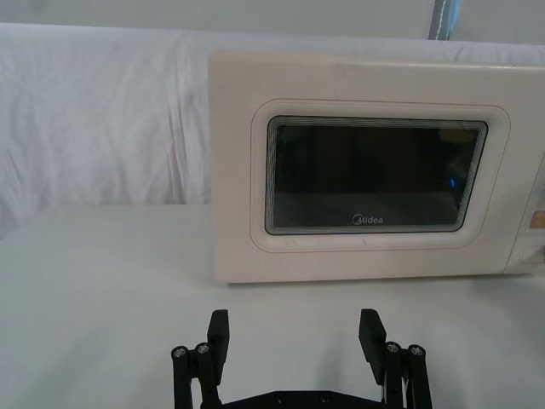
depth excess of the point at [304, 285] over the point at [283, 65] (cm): 10.8
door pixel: [375, 175]
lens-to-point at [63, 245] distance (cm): 48.1
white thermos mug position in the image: No white thermos mug in this image
